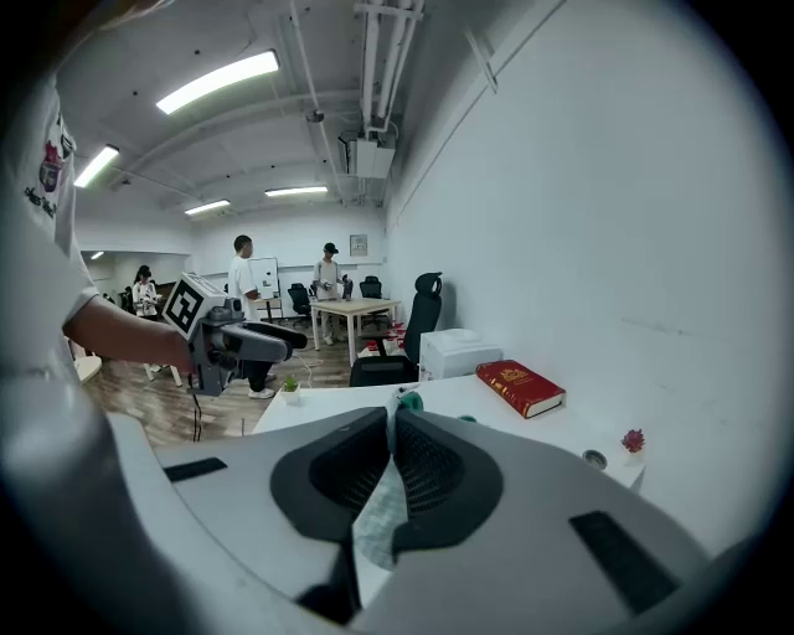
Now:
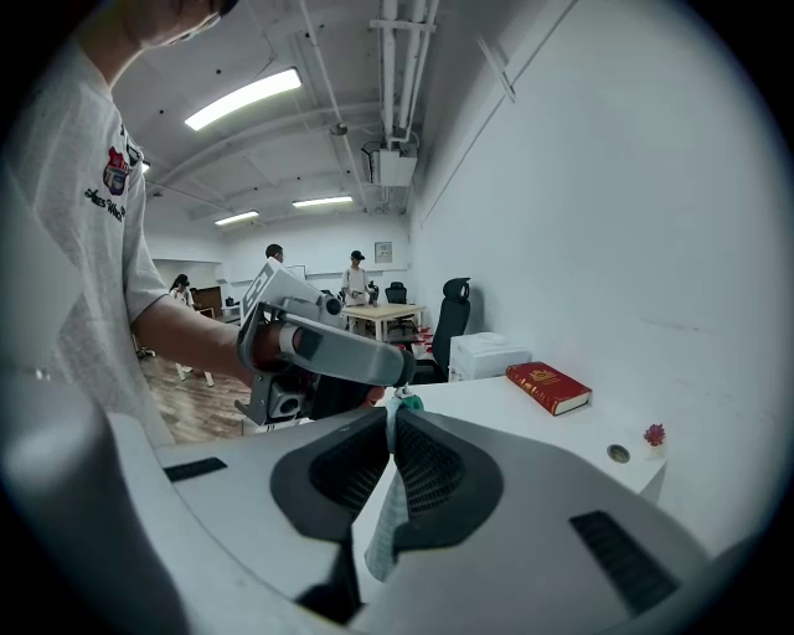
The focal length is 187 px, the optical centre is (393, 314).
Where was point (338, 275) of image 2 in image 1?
[310, 268]
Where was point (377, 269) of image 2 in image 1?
[351, 263]
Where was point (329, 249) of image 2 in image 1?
[302, 241]
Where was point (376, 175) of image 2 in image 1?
[352, 165]
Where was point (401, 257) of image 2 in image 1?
[376, 250]
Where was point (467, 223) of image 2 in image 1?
[441, 217]
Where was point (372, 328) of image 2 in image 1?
[345, 322]
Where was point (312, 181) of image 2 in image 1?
[286, 170]
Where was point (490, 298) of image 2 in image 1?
[463, 293]
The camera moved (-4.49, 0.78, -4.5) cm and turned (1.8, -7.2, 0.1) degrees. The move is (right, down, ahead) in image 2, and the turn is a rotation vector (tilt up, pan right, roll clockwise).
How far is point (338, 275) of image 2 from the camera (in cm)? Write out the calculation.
Match in image 1: (310, 268)
Lens distortion: small
With the camera's turn undone = (310, 268) rotated by (-1.8, 7.2, -0.1) degrees = (337, 276)
Parallax in x = 337 - 338 = -1 px, too small to triangulate
Estimated depth ~ 491.7 cm
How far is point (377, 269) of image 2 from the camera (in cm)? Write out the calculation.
Match in image 1: (351, 263)
Lens distortion: small
With the camera's turn undone = (351, 263) rotated by (-1.8, 7.2, -0.1) degrees = (375, 270)
Parallax in x = 375 - 377 = -2 px, too small to triangulate
Estimated depth ~ 492.7 cm
